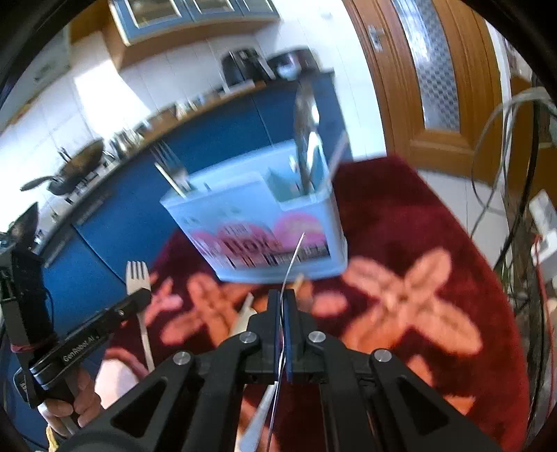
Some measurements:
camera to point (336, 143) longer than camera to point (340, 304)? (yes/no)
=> Yes
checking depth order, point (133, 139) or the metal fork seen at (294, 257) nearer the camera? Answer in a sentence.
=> Comparing point (133, 139) and the metal fork seen at (294, 257), the smaller distance from the camera belongs to the metal fork seen at (294, 257).
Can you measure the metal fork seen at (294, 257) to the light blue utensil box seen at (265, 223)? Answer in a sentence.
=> The actual distance between the metal fork seen at (294, 257) and the light blue utensil box seen at (265, 223) is close to 0.055 meters.
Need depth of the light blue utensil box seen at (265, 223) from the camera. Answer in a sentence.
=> The distance between the lens and the light blue utensil box seen at (265, 223) is 0.206 meters.
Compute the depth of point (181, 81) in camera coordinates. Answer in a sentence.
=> Relative to the camera, point (181, 81) sits at a depth of 0.924 meters.
